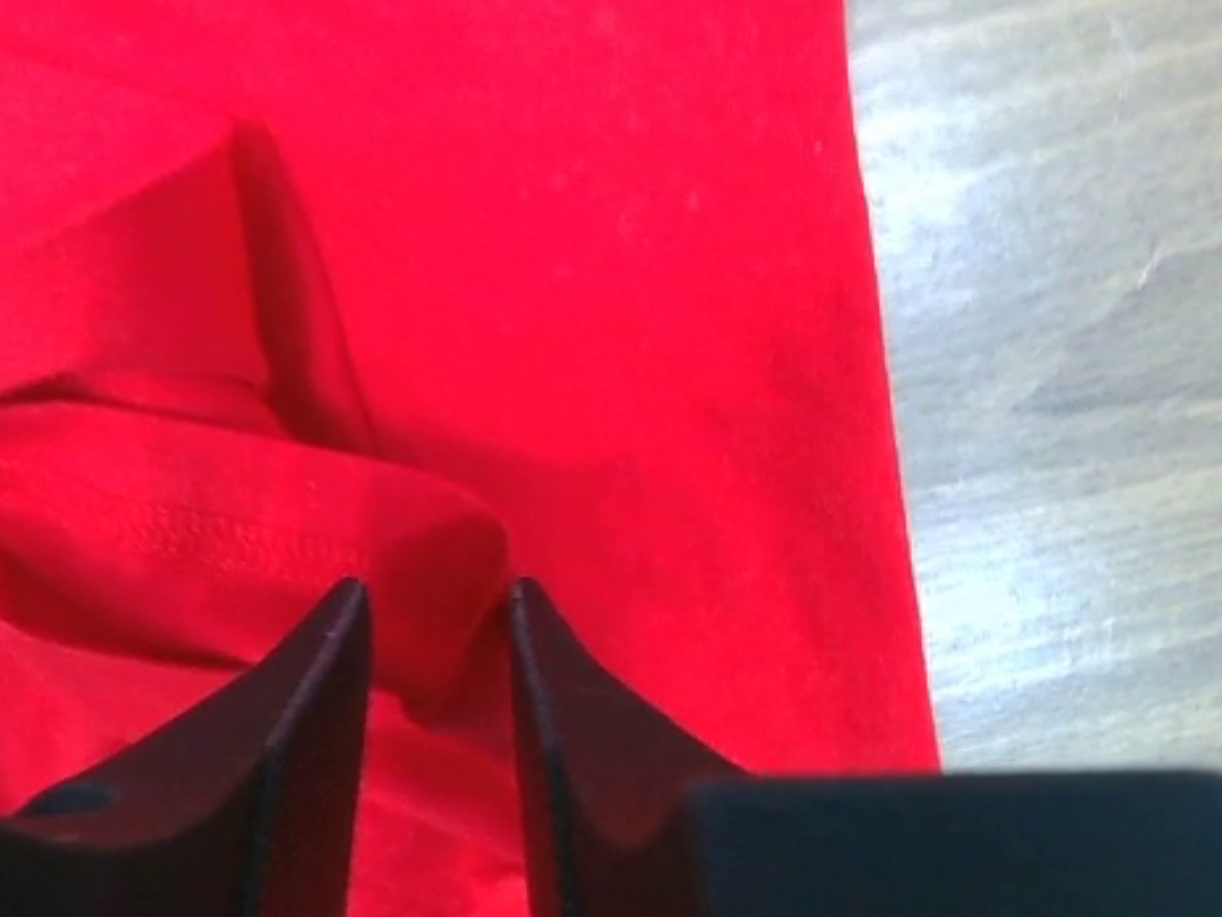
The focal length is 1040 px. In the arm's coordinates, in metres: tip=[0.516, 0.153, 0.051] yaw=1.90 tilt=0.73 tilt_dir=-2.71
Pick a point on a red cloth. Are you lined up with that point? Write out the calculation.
Red cloth: at (161, 235)
Going straight down, the gripper lands at: (447, 576)
Gap right in the image ≈ -0.042 m
Gap up in the image ≈ 0.053 m
Image right, in the arm's axes = (cos(yaw), sin(yaw)) = (cos(1.90), sin(1.90)) = (-0.323, 0.946)
Image up, in the arm's axes = (-sin(yaw), cos(yaw)) = (-0.946, -0.323)
Move = gap right * image right + gap up * image up = -0.042 * (-0.323, 0.946) + 0.053 * (-0.946, -0.323) = (-0.037, -0.057) m
New position = tip + move = (0.516, 0.153) + (-0.037, -0.057) = (0.479, 0.096) m
Length of the move = sqrt((-0.037)^2 + (-0.057)^2) = 0.068 m
Lined up (within 0.02 m)? 0.068 >= 0.02, so no
